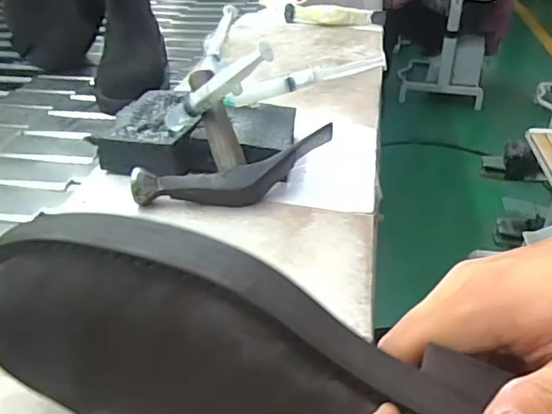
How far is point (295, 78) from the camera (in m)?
0.476
